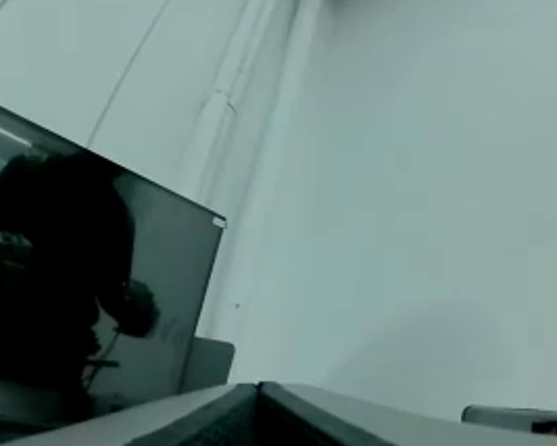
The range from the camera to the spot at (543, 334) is 52.4 cm.
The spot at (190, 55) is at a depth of 77.8 cm.
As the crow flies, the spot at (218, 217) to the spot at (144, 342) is 22.5 cm.
